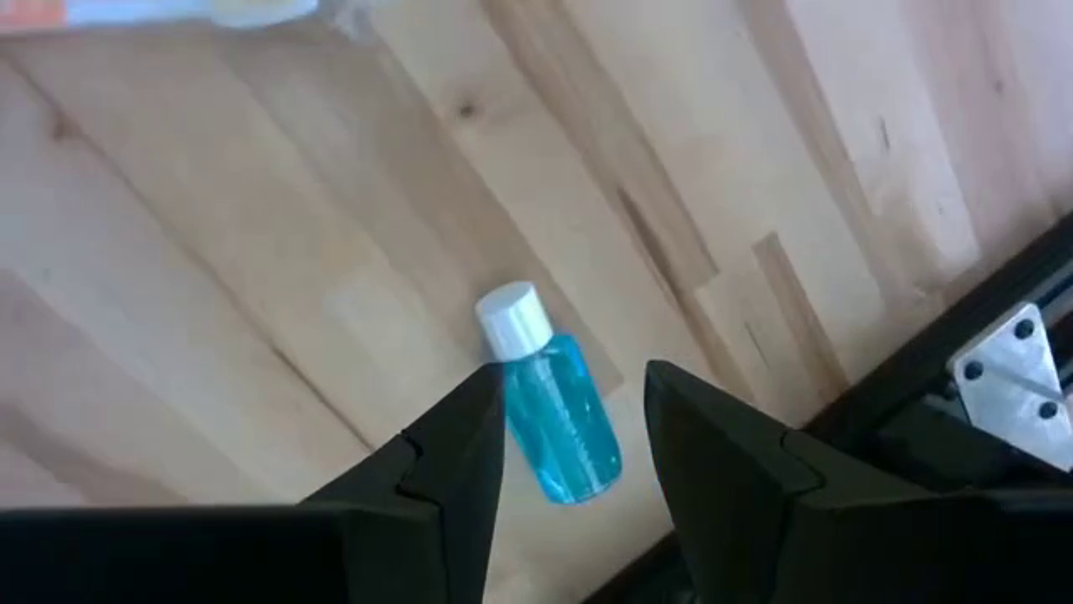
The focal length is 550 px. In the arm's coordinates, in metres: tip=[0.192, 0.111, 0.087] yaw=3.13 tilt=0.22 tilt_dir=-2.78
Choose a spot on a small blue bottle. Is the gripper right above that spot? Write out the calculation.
Small blue bottle: at (554, 416)
Where the gripper would land: (509, 279)
Error right in the picture ≈ 0.014 m
Error up in the picture ≈ -0.049 m
Picture right, in the arm's axes = (cos(yaw), sin(yaw)) = (cos(3.13), sin(3.13)) = (-1.000, 0.012)
Picture up, in the arm's axes = (-sin(yaw), cos(yaw)) = (-0.012, -1.000)
Move = error right × picture right + error up × picture up = 0.014 × (-1.000, 0.012) + (-0.049) × (-0.012, -1.000) = (-0.013, 0.049) m
Target = tip + move = (0.192, 0.111) + (-0.013, 0.049) = (0.179, 0.160) m
Distance to move = √((-0.013)² + 0.049²) = 0.051 m
Lined up (within 0.02 m)? 0.051 ≥ 0.02, so no
